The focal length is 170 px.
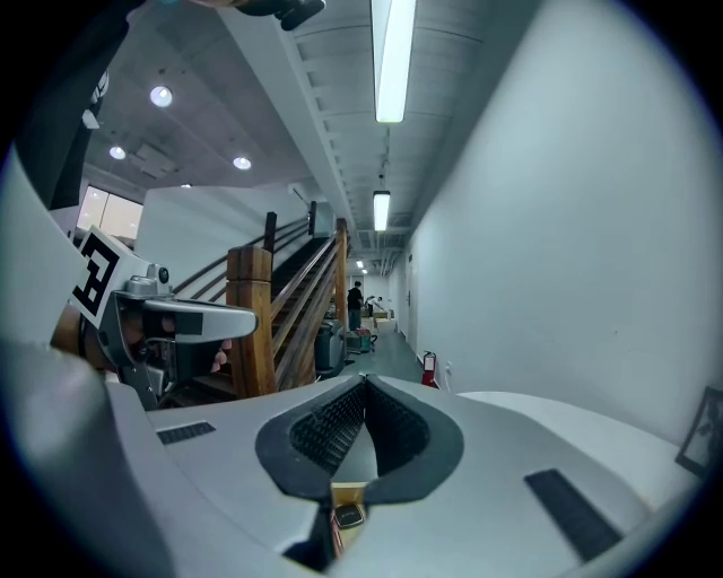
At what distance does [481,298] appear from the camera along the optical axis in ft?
3.241

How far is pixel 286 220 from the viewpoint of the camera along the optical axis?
12.028 ft

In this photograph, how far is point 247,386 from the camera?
660mm

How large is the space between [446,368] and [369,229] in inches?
118.12

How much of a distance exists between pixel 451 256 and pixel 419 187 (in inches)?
57.29

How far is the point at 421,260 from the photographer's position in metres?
2.526

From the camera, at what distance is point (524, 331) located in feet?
1.972

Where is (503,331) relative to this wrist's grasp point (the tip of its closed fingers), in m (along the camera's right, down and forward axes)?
(0.734, 0.157, 0.653)

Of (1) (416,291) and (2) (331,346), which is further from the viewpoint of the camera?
(1) (416,291)

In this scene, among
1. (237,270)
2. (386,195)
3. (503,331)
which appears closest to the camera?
(237,270)

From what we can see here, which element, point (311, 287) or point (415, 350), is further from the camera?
point (415, 350)

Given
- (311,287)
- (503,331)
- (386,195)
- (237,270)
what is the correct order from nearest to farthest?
(237,270) < (503,331) < (311,287) < (386,195)

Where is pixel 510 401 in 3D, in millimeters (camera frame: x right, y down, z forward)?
(447, 342, 384)

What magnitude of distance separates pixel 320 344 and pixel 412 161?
2.486m

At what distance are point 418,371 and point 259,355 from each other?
2.201 metres

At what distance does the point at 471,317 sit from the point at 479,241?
1.763 feet

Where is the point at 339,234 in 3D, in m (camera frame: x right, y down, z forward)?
(-0.459, -0.972, 2.773)

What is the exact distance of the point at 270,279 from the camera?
2.658 ft

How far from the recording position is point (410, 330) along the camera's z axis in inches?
135.66

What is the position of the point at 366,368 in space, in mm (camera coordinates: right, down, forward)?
(-3, 1170, 2480)

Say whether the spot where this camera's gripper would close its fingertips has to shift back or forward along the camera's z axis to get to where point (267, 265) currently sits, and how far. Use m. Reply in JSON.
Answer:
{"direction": "forward", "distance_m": 0.676}

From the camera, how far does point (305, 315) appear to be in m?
1.472

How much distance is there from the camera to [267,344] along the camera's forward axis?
30.13 inches

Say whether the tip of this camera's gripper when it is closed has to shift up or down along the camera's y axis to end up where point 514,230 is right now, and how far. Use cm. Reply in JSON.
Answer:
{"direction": "up", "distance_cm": 35.3}

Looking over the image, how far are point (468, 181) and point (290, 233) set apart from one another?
12.326ft

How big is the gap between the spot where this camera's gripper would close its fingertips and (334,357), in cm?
225.5

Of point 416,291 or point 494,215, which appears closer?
point 494,215
